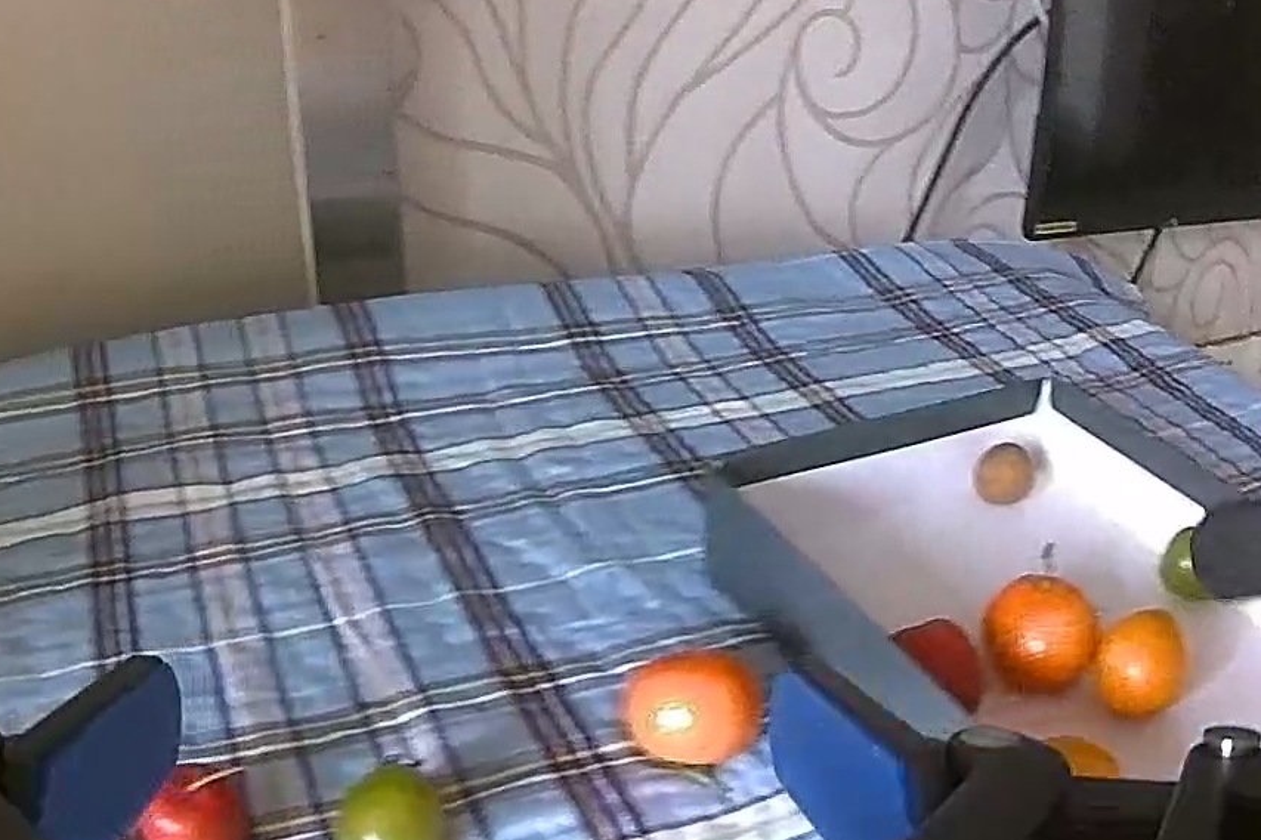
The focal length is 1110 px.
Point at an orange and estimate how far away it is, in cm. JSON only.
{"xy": [688, 704], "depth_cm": 29.2}
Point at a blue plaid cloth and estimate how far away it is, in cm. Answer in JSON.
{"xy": [333, 448], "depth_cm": 47.0}
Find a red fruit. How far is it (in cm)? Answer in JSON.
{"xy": [194, 821], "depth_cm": 26.8}
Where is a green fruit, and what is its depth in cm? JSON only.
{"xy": [389, 821], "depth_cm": 27.0}
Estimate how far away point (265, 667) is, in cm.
35.1
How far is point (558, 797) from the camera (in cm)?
29.9
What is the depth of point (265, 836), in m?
0.289
